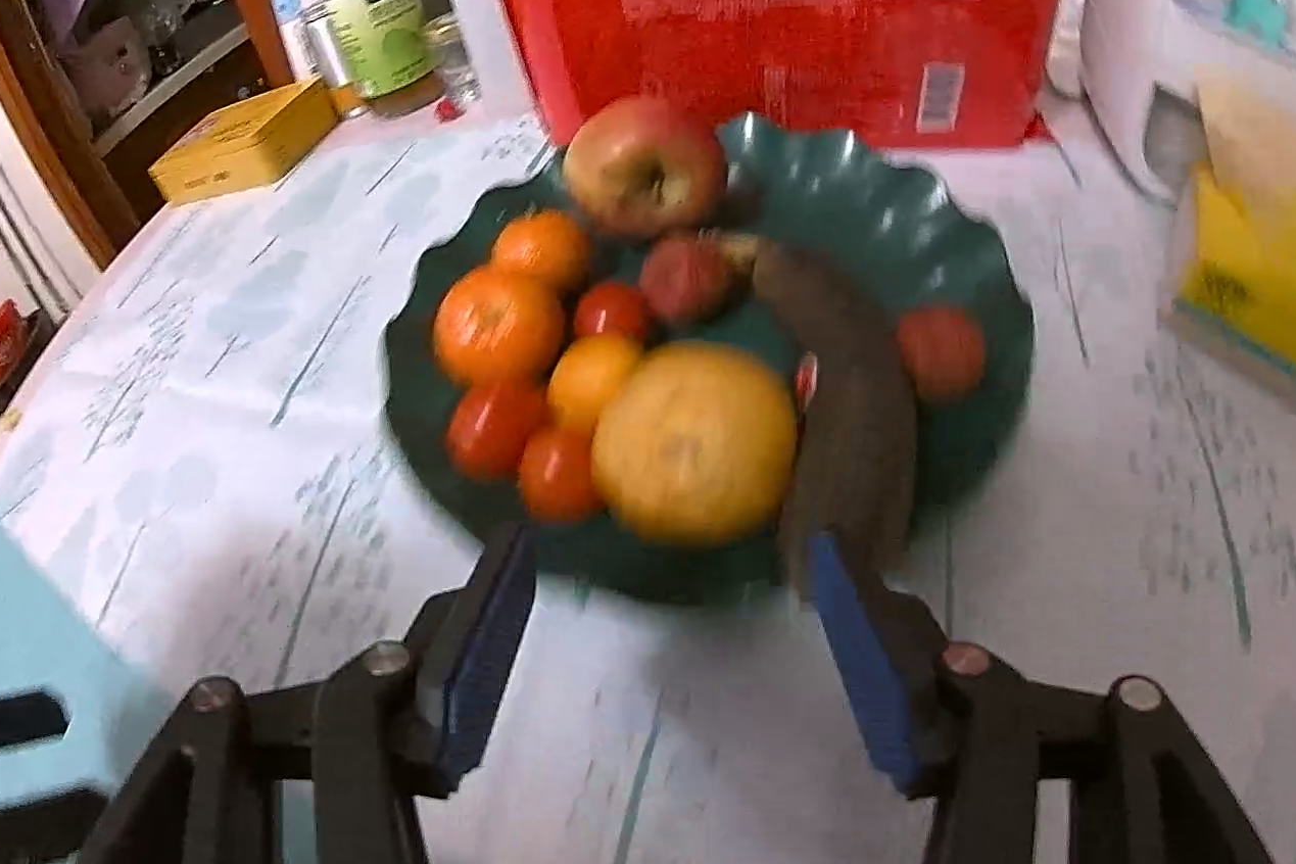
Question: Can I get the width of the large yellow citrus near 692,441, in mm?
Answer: ~53 mm

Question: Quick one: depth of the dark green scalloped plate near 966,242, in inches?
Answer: ~9.0 in

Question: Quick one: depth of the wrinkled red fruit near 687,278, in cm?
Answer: ~21.8 cm

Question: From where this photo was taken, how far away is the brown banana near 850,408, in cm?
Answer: ~16.3 cm

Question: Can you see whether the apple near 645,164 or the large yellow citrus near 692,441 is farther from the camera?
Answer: the apple

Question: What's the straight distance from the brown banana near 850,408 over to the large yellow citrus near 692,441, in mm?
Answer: ~44 mm

